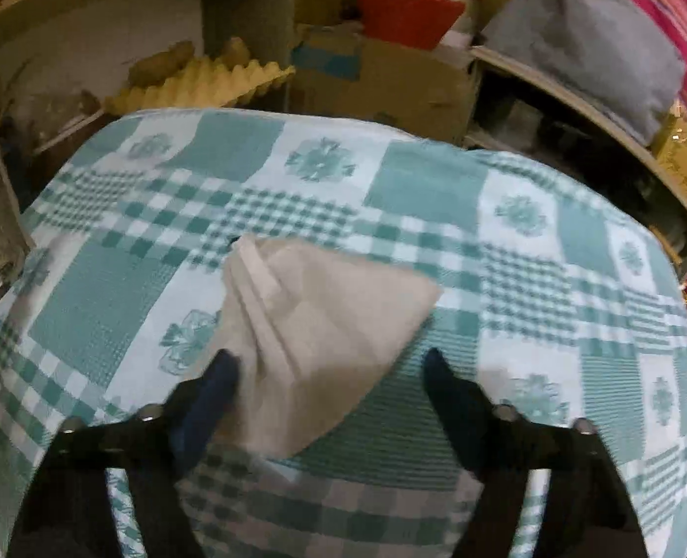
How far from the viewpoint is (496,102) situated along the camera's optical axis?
21.64 inches

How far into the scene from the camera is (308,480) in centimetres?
9.6

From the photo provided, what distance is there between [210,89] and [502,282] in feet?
1.66

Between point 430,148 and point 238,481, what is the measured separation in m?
0.24

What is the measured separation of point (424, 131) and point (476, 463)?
51.9 cm

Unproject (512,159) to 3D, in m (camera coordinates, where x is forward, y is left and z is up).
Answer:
(0.214, -0.144, 0.099)

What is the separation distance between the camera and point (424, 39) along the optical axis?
0.44 m

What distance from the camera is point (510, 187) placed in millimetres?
213

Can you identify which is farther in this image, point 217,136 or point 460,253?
point 217,136

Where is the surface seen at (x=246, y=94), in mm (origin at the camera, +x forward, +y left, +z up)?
(412, 156, 301)

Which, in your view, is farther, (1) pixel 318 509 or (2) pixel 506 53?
(2) pixel 506 53

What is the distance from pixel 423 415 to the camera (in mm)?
116

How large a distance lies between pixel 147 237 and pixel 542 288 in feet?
0.81

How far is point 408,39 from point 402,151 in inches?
16.98

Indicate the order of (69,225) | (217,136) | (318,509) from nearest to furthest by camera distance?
(318,509), (69,225), (217,136)

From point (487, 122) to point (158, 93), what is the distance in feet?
2.32

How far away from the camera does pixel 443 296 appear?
6.01 inches

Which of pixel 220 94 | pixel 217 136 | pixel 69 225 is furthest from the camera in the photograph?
pixel 220 94

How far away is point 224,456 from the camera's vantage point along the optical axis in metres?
0.10

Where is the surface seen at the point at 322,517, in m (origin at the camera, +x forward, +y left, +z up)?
(0.088, 0.006, -0.090)

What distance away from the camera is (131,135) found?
217 mm

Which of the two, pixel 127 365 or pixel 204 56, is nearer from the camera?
pixel 127 365

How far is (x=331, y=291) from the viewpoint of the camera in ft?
0.45
